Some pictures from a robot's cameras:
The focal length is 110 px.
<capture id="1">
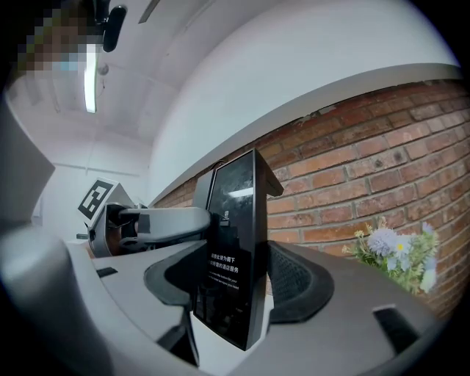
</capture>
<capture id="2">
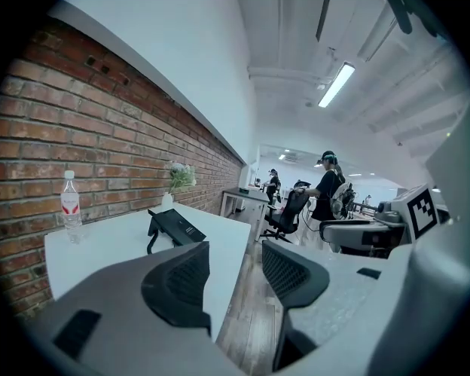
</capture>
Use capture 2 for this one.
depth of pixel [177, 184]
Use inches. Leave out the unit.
24.2
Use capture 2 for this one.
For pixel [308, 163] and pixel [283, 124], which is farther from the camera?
pixel [308, 163]
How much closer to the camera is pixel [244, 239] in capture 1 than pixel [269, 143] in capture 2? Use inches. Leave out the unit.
114.1
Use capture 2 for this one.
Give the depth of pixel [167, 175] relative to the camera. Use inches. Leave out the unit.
28.6
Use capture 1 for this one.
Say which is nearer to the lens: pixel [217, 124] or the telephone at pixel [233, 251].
telephone at pixel [233, 251]
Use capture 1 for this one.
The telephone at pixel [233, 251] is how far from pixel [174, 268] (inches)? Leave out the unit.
2.3
